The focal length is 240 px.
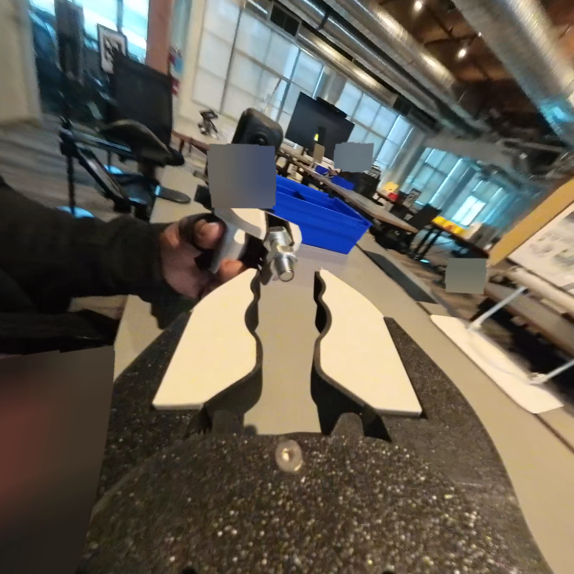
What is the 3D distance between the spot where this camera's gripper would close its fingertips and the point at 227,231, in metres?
0.058

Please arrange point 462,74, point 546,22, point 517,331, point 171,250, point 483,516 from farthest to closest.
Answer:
point 462,74, point 546,22, point 517,331, point 171,250, point 483,516

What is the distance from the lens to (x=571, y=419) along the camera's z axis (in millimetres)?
424

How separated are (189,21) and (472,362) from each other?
7.233 meters

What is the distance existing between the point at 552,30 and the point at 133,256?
4.444 m

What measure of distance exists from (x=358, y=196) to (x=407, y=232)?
0.834m

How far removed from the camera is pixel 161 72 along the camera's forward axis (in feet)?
6.699

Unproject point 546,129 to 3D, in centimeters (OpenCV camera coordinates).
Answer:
(480.8, -292.2, 445.4)

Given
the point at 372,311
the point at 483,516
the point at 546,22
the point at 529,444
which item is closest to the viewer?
the point at 483,516

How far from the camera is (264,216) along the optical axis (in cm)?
15.7

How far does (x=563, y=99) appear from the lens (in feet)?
9.854

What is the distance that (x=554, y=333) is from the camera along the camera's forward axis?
4.211 feet

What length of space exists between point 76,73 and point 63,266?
170.0cm

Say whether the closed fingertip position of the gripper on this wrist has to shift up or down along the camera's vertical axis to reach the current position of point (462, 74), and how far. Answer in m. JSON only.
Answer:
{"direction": "up", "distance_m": 3.875}

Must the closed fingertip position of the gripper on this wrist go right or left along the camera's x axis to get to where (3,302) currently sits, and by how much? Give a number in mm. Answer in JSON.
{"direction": "left", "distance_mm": 219}

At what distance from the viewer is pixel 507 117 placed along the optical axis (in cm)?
487.5

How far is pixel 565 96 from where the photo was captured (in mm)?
2943

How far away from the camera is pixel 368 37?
400.9cm

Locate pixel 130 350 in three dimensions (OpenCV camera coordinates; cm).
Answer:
(-13.9, 5.6, 21.4)

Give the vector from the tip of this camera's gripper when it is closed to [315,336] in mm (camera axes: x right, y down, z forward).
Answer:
(40, 79, 189)

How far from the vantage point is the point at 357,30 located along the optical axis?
417.6 centimetres

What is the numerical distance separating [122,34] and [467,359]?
3.171 metres

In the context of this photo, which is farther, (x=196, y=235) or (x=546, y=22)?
(x=546, y=22)

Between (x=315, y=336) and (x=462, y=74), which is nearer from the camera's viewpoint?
(x=315, y=336)

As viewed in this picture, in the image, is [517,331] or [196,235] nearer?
[196,235]

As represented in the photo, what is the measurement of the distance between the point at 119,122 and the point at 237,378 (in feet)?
1.887

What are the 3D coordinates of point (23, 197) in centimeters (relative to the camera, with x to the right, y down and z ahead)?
(-30.1, -10.2, 27.5)
